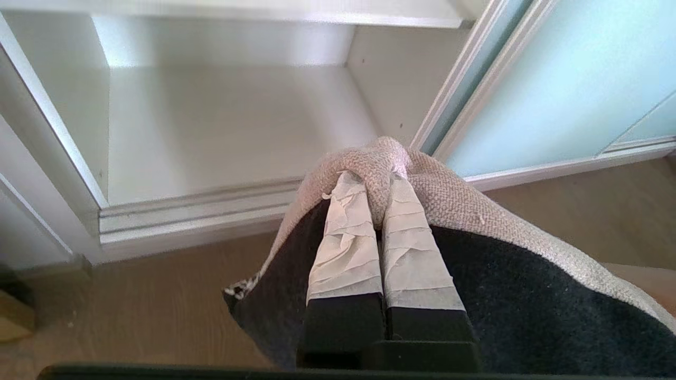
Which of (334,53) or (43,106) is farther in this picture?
(334,53)

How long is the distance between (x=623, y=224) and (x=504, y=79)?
924 millimetres

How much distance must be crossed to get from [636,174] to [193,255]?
167.9 cm

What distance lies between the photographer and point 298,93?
1092 millimetres

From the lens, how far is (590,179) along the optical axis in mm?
1303

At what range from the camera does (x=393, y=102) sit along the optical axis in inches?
37.71

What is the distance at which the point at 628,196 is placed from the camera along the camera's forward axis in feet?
4.242

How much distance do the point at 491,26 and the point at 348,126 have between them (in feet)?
1.754

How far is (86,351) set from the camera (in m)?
0.633

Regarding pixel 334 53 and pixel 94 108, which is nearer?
pixel 94 108

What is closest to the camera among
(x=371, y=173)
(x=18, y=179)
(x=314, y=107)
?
(x=371, y=173)

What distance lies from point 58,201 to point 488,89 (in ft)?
2.546

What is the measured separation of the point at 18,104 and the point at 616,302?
2.111ft

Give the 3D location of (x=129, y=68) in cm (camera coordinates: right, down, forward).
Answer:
(-58.7, -35.5, 95.8)

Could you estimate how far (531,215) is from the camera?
3.690 feet

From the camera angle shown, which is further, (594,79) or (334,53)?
(334,53)

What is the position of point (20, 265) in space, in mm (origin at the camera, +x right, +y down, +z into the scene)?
(-555, 124, 595)

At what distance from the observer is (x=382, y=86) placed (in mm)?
999

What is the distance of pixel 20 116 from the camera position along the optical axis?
17.89 inches

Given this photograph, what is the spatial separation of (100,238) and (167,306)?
192 millimetres

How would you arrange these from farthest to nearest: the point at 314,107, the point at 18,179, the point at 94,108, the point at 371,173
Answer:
the point at 314,107 → the point at 94,108 → the point at 18,179 → the point at 371,173

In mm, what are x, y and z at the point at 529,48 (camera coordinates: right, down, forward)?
(345, -263, 614)

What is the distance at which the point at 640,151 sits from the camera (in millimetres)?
1340
